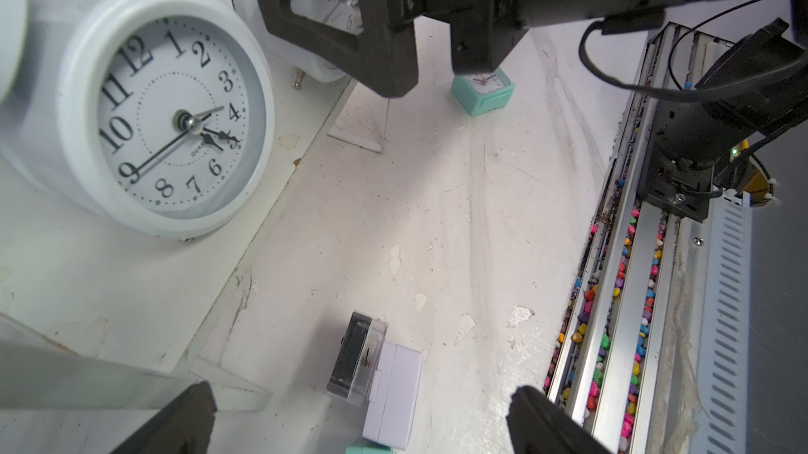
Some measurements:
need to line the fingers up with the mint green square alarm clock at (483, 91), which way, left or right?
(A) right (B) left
(A) right
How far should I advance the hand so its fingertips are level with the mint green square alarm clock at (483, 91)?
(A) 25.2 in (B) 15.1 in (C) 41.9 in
(B) 15.1 in
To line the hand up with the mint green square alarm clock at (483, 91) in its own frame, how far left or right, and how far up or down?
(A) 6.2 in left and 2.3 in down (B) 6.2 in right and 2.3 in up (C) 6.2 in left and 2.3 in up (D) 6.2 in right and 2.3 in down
(B) 6.2 in right and 2.3 in up
